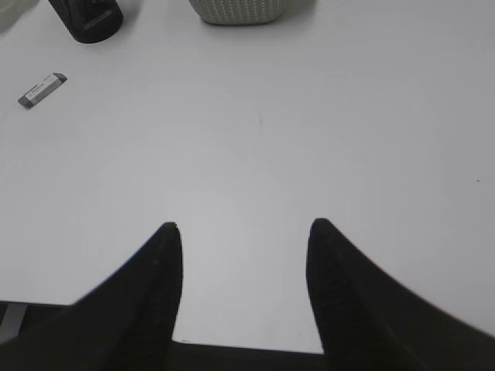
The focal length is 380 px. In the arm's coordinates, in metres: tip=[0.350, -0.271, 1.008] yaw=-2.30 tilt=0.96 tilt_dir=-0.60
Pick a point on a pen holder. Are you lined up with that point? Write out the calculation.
Pen holder: pixel (241, 15)
Going straight down, the gripper lands at: (291, 336)
Offset right in the picture ~ -0.034 m
Offset up in the picture ~ 0.377 m
Picture right, in the arm's axes = (cos(yaw), sin(yaw)) = (cos(-2.30), sin(-2.30)) = (-0.666, -0.746)
Picture up, in the arm's axes = (-sin(yaw), cos(yaw)) = (0.746, -0.666)
Move = offset right * picture right + offset up * picture up = -0.034 * (-0.666, -0.746) + 0.377 * (0.746, -0.666) = (0.304, -0.226) m
Goal = tip + move = (0.350, -0.271) + (0.304, -0.226) = (0.654, -0.497) m
Distance to move = sqrt(0.304**2 + (-0.226)**2) = 0.379 m
Lined up (within 0.02 m)? 0.379 >= 0.02, so no
